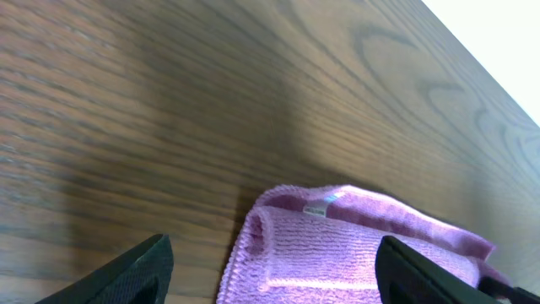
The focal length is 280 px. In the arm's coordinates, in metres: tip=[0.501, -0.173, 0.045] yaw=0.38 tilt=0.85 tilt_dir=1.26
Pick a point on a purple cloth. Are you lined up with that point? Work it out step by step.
Purple cloth: pixel (314, 231)
Where the gripper would land if it went straight down: (208, 233)
Error right in the image: about 0.048 m
Error up in the image: about 0.000 m
Image right, in the arm's axes = (cos(yaw), sin(yaw)) = (cos(0.38), sin(0.38)) = (0.929, 0.371)
Image up, in the arm's axes = (-sin(yaw), cos(yaw)) = (-0.371, 0.929)
Move = error right * image right + error up * image up = 0.048 * (0.929, 0.371) + 0.000 * (-0.371, 0.929) = (0.045, 0.018) m
New position = tip + move = (0.501, -0.173) + (0.045, 0.018) = (0.546, -0.155) m
Distance to move = sqrt(0.045^2 + 0.018^2) = 0.048 m
Lined up (within 0.02 m)? 0.048 >= 0.02, so no
